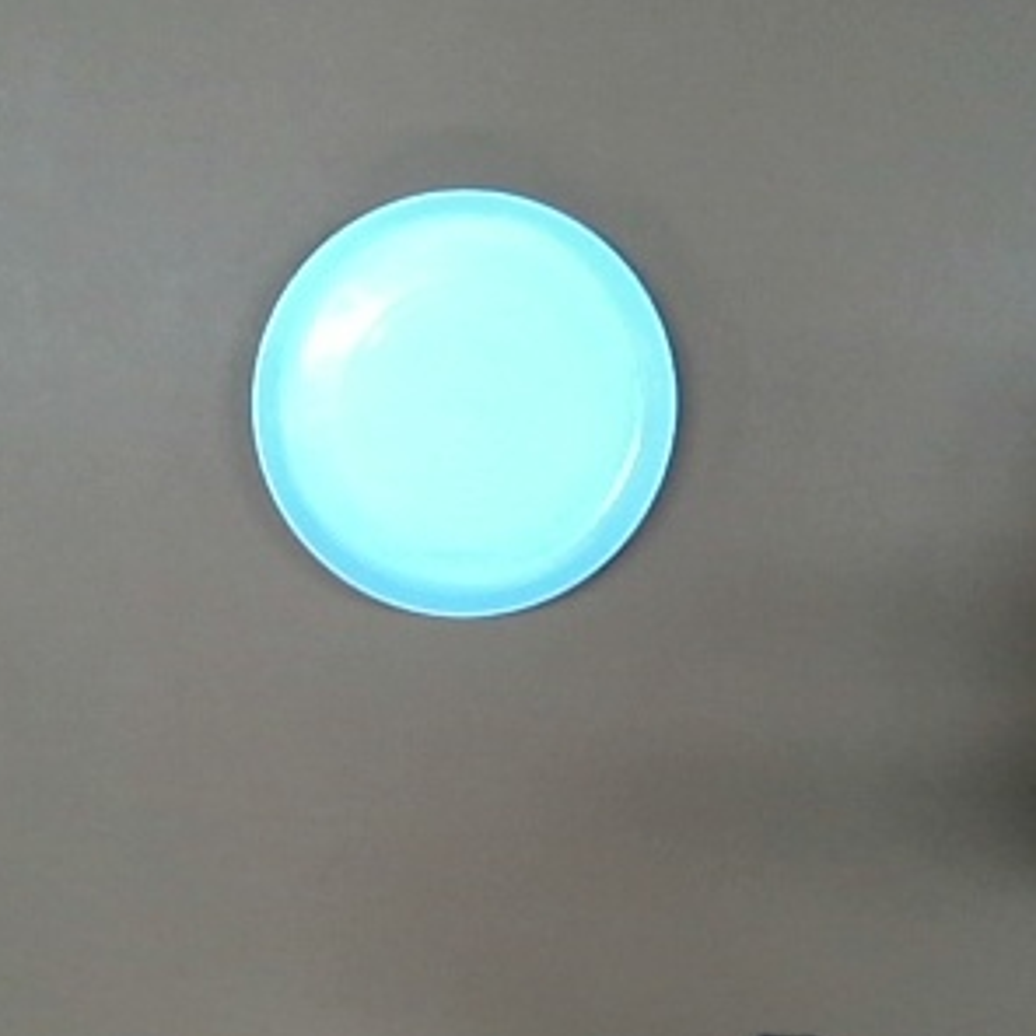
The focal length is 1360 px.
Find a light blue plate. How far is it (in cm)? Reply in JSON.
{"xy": [463, 365], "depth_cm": 60.2}
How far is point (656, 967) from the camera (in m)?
0.642
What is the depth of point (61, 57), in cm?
60.1
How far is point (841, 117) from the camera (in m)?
0.587
